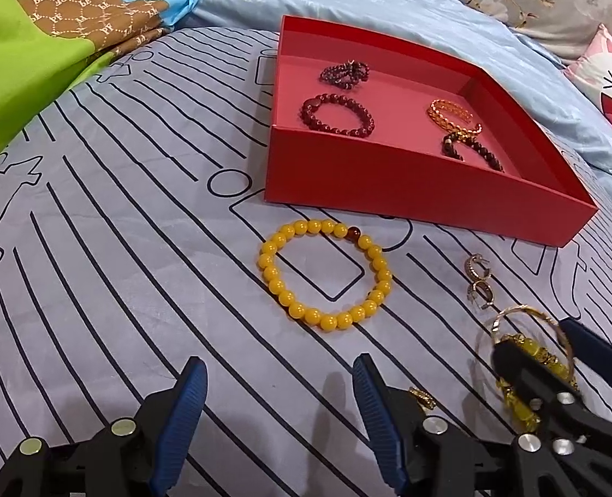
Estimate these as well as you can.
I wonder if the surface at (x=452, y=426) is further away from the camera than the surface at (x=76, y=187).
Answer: nope
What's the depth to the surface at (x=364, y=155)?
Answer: approximately 0.156 metres
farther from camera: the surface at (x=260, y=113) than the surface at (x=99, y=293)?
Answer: yep
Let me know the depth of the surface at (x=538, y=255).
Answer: approximately 0.210 metres
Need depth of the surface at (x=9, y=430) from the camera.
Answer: approximately 0.085 metres
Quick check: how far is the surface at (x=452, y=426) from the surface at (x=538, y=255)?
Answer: approximately 0.200 metres
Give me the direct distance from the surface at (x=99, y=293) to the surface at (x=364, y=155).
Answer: approximately 0.141 metres
